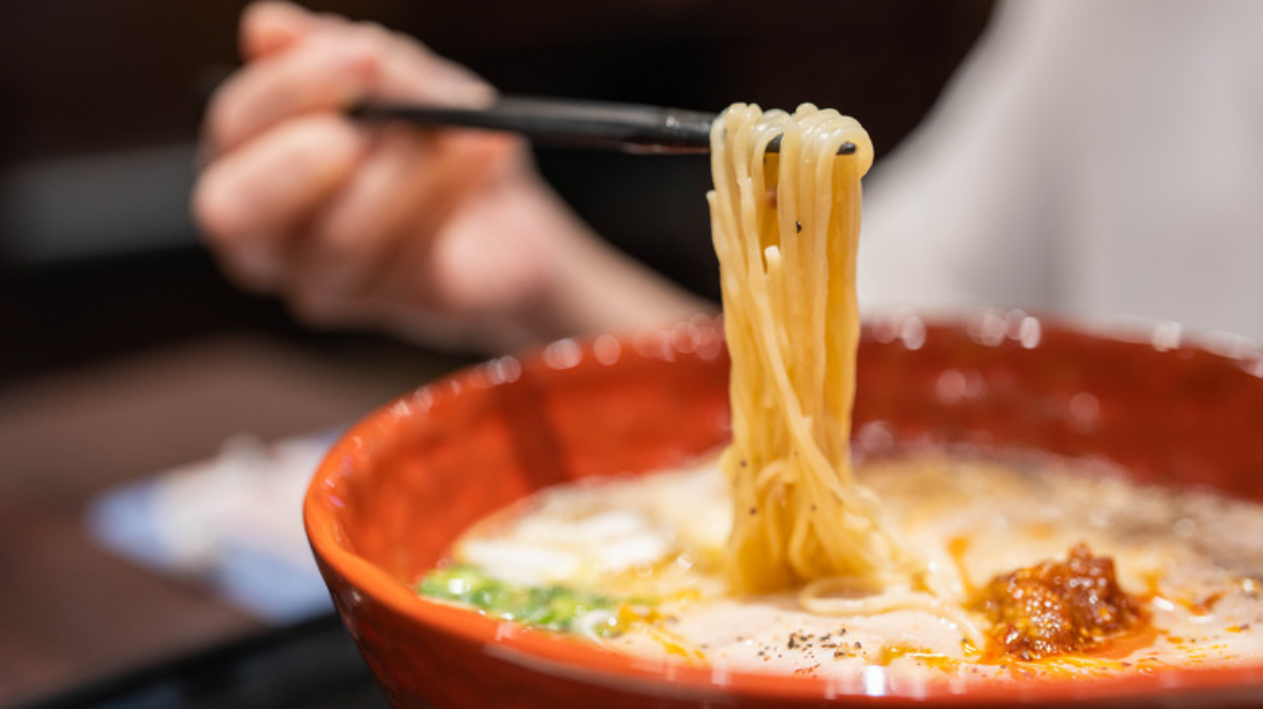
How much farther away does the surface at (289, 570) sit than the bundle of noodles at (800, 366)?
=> From the viewpoint, the surface at (289, 570) is farther than the bundle of noodles at (800, 366) by approximately 16.5 centimeters.
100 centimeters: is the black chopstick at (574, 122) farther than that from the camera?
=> No
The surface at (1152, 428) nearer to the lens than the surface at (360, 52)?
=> Yes
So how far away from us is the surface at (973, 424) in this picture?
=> The range from the camera to the surface at (973, 424) is 48.2 centimeters.
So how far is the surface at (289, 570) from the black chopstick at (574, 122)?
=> The vector from the surface at (289, 570) to the black chopstick at (574, 122) has a length of 21.4 centimeters.
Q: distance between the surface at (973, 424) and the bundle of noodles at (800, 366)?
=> Measured in 3D, the distance from the surface at (973, 424) to the bundle of noodles at (800, 366) is 11.0 centimeters.
